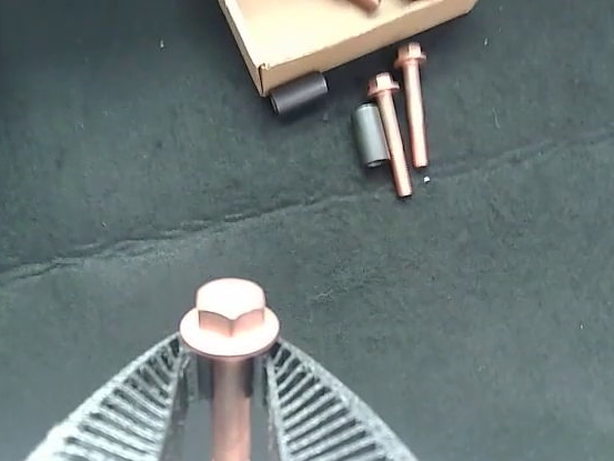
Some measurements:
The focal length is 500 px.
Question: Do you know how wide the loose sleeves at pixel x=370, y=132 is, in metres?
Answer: 0.018 m

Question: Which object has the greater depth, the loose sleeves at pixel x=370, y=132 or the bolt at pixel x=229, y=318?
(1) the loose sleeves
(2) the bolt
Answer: (1) the loose sleeves

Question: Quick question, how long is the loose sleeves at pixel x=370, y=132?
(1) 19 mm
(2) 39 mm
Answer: (2) 39 mm

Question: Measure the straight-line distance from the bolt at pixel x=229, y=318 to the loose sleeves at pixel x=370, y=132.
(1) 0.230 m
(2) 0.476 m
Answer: (1) 0.230 m

